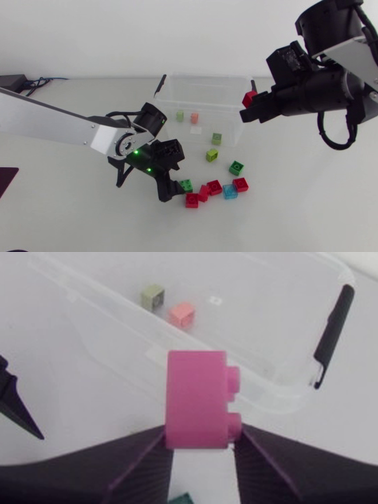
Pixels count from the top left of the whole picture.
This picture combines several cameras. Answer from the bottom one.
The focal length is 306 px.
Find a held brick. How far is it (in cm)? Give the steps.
Position in the image: (200, 399)
Endpoints: (202, 350), (202, 448)
Size in the image = 448 - 350 = 98 px
True size ≈ 3.1 cm
Distance = focal length · true size / size in the image = 306 · 3.1 / 98 = 9.7 cm
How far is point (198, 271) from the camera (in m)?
0.381
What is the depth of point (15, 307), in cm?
42.2
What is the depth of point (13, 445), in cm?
29.9
